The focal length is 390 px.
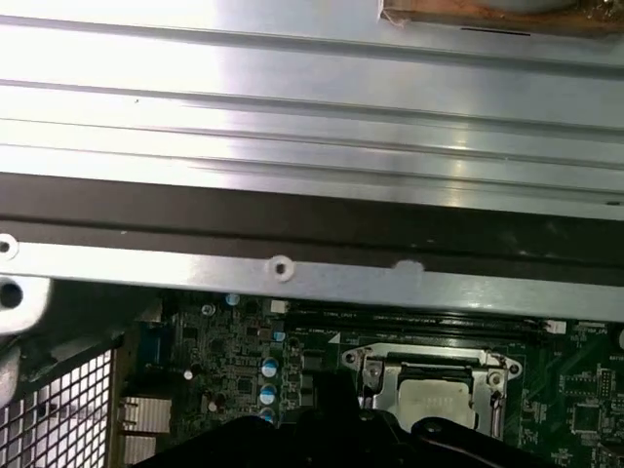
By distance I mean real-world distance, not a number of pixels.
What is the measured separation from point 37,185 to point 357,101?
0.210m

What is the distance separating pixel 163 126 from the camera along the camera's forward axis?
0.242 metres

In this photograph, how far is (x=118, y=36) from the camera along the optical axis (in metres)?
0.240

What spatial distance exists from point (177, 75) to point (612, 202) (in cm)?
29.4

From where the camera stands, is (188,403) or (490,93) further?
(490,93)

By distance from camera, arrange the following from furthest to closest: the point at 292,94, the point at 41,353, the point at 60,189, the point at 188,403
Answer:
the point at 292,94, the point at 188,403, the point at 41,353, the point at 60,189

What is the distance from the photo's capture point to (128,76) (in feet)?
0.785

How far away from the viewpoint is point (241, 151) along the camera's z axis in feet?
0.812

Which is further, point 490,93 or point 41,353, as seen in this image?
point 490,93

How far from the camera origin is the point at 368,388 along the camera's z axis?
0.214m

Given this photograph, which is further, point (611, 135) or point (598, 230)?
point (611, 135)

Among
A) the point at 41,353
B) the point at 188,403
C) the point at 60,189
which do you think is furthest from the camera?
the point at 188,403

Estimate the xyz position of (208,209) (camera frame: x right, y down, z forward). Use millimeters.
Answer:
(-18, -5, 68)

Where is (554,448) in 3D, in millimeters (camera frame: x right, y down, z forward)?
(140, 121, 220)

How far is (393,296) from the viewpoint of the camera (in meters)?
0.070

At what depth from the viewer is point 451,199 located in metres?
0.251

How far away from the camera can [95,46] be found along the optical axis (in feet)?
0.785

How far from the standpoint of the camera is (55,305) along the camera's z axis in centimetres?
7.4

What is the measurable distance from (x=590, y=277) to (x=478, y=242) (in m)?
0.022

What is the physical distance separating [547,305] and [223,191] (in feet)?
0.202

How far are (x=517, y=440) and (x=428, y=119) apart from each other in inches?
7.84

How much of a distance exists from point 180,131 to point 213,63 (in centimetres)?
4.7

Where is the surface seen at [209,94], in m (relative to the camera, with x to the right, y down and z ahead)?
(-0.064, -0.091, 0.243)
